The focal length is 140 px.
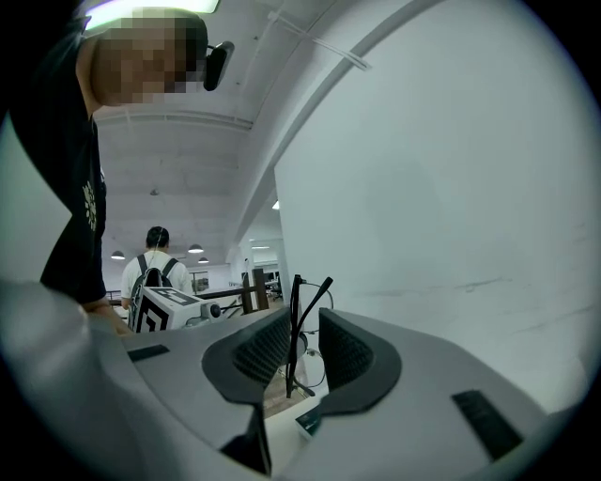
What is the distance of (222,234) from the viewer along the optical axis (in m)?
5.559

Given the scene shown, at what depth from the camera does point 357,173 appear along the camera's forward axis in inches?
21.00

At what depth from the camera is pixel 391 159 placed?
0.409 metres

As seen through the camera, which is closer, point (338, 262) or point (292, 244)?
point (338, 262)

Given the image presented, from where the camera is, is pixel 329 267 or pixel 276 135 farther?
pixel 276 135

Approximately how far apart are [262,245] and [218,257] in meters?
2.388

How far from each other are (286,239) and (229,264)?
546.7 centimetres

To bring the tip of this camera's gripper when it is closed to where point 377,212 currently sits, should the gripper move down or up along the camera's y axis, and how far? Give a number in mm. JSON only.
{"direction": "up", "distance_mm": 145}

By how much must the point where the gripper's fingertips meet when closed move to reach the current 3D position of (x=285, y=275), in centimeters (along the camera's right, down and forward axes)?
(-55.1, 127.8, 474.4)

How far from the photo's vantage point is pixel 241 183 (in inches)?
96.54

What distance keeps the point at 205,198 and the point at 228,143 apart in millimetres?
2249

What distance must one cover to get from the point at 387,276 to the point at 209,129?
3.050 metres

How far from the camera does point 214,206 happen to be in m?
4.243

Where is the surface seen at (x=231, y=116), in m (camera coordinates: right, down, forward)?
(-1.031, -1.776, 1.569)

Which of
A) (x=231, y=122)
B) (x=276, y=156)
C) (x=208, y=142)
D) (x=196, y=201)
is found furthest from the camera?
(x=196, y=201)

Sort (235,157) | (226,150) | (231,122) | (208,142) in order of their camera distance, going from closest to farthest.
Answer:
1. (231,122)
2. (208,142)
3. (226,150)
4. (235,157)

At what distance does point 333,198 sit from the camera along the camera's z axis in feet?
2.143

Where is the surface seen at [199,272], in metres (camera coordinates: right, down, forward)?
(-4.196, 1.439, 4.981)

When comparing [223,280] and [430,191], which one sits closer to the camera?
[430,191]

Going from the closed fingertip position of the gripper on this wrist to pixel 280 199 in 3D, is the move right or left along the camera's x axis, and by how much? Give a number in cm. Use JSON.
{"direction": "left", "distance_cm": 17.2}

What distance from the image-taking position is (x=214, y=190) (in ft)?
11.529

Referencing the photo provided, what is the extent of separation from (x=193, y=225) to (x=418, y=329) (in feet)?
21.705

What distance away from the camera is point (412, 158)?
348 millimetres

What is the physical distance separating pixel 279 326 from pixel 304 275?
0.818 metres

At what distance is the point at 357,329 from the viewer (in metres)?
0.073

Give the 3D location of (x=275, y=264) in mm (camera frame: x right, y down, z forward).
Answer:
(-984, 998, 5200)

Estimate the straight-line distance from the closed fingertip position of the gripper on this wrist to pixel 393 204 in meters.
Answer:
0.477
